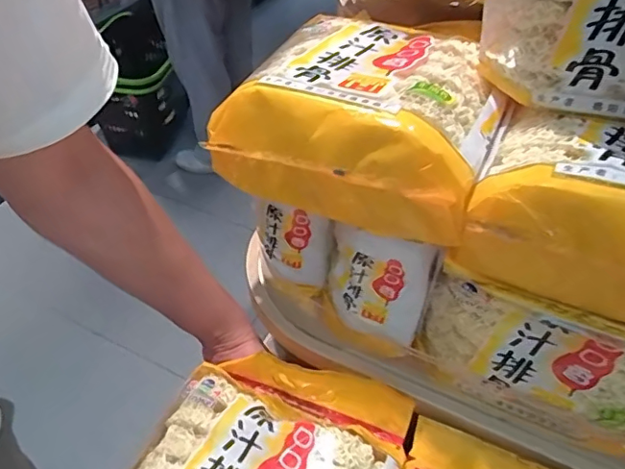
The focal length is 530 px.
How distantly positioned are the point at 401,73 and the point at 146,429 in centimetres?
122.3

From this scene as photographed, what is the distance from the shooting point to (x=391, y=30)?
44.0 cm

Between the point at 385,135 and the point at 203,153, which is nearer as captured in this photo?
the point at 385,135

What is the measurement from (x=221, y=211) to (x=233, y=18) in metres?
0.668

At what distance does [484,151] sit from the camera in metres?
0.371

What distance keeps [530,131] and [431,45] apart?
4.28 inches

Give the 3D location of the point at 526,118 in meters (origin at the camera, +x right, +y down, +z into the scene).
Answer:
(0.147, -0.080, 0.374)

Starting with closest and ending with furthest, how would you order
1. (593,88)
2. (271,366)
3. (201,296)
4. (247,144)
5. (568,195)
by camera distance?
1. (568,195)
2. (593,88)
3. (247,144)
4. (271,366)
5. (201,296)

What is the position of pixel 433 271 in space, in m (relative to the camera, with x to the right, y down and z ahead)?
(0.096, 0.029, 0.438)

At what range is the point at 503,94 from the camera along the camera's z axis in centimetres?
39.1

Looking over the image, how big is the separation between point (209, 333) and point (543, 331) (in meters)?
0.327

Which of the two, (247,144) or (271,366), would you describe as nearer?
(247,144)

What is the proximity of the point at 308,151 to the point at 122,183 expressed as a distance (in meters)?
0.192

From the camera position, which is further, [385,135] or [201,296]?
[201,296]

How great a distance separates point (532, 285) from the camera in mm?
367

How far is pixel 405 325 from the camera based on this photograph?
19.48 inches

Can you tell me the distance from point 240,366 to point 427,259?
0.210 meters

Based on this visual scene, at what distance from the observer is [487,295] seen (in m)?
0.386

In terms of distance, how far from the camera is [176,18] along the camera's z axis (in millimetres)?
1548

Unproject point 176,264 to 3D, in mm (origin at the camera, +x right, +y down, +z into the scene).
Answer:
(-136, 30, 526)

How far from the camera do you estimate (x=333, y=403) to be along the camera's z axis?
49.1 centimetres

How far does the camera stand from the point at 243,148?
1.276 feet

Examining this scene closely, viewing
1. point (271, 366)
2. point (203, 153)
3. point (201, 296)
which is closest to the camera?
point (271, 366)
